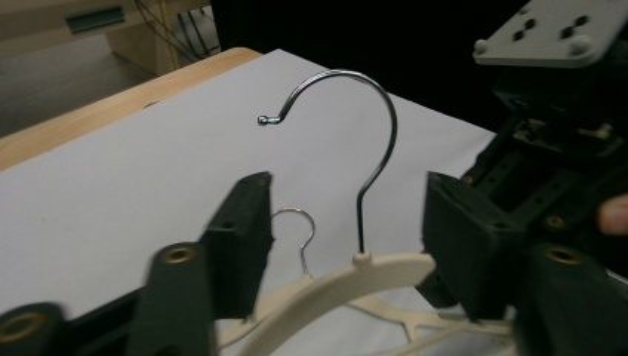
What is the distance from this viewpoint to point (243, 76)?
51.7 centimetres

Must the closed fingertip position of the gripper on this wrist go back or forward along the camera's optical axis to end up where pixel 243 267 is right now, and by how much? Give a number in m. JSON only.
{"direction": "back", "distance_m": 0.038}

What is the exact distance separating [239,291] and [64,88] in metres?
1.939

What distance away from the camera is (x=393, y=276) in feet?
0.499

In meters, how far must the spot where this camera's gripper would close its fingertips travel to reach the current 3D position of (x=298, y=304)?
0.059

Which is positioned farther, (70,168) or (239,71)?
(239,71)

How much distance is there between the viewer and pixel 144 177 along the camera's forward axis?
34.5 centimetres

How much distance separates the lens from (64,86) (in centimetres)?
154.4

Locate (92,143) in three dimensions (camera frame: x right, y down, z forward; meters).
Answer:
(-0.262, -0.042, 0.376)

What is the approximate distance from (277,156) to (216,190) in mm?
84

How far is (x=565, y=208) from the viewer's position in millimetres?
143

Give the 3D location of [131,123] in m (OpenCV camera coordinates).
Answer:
(-0.234, -0.069, 0.408)

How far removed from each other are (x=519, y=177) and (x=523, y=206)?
0.93 inches

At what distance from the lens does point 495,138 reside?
0.622 ft

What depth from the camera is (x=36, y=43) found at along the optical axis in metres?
1.142

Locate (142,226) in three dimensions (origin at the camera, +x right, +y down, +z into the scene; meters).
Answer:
(-0.161, 0.045, 0.300)

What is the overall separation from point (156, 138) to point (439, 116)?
38.9cm

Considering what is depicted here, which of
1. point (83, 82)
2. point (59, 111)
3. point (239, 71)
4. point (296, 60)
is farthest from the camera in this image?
point (83, 82)

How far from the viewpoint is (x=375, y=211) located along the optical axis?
33.3cm

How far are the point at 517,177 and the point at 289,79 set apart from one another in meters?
0.412

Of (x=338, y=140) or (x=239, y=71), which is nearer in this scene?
(x=338, y=140)

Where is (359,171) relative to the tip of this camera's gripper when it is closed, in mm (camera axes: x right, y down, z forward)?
(43, -16, 263)

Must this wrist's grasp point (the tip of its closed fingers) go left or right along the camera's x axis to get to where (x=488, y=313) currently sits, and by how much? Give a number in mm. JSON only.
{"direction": "right", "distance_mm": 30}

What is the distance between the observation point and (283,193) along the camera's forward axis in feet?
1.123

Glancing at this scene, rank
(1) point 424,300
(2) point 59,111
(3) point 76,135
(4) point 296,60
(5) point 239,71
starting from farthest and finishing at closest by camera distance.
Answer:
(2) point 59,111, (4) point 296,60, (5) point 239,71, (3) point 76,135, (1) point 424,300

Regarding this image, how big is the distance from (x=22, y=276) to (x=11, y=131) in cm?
145.4

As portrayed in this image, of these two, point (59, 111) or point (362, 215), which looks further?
point (59, 111)
